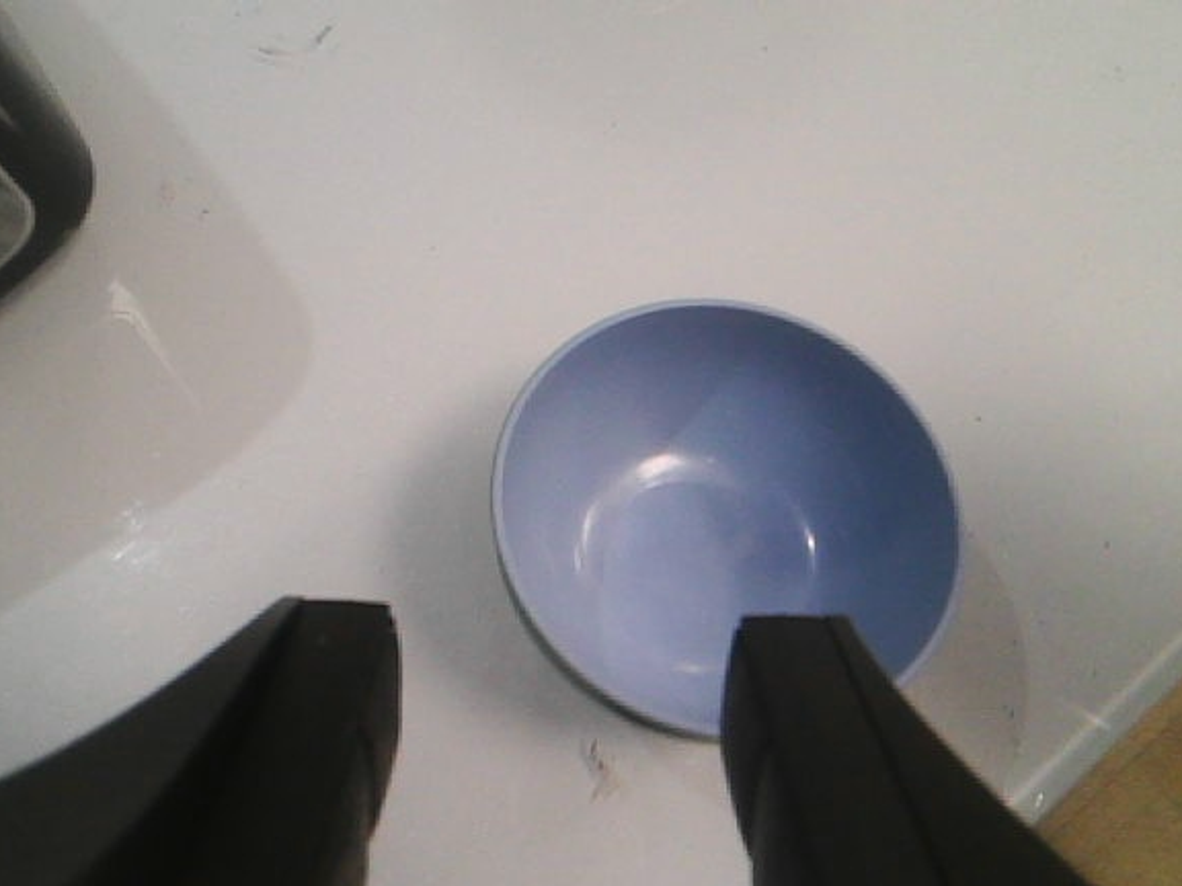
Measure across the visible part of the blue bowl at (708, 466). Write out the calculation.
Physical size ≈ 13.4 cm
Edge pixels: (505, 574), (932, 443)
Size in the image = √((932 - 505)² + (574 - 443)²) = 447 px
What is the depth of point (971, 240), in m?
0.396
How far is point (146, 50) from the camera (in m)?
0.418
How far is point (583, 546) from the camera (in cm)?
32.3
